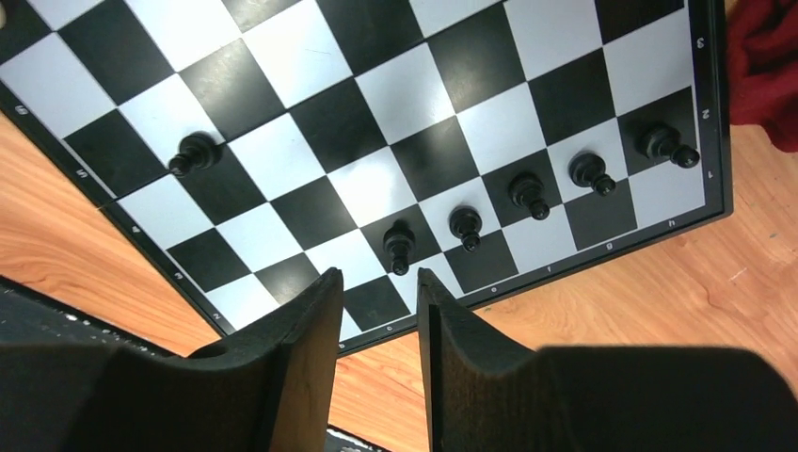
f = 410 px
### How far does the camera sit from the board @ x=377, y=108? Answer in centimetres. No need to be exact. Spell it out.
Seventeen centimetres.

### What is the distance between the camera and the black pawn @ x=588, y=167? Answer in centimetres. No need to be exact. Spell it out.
Eighteen centimetres.

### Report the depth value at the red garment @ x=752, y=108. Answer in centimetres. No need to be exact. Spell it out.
Seventeen centimetres.

